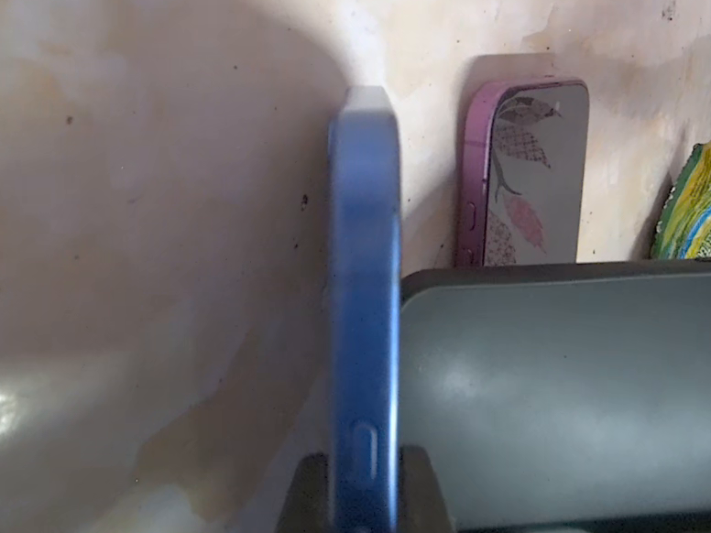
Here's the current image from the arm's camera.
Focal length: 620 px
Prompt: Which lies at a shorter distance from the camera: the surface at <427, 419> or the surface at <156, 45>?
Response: surface at <156, 45>

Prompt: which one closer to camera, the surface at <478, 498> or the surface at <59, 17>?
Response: surface at <59, 17>

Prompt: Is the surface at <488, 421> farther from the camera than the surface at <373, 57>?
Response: yes

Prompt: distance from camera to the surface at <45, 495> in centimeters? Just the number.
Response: 9.6

